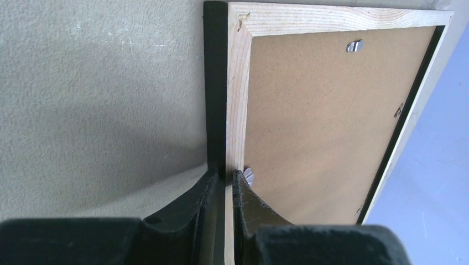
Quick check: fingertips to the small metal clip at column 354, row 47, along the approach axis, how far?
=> Around 4.3 inches forward.
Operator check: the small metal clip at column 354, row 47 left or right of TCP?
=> Hmm, right.
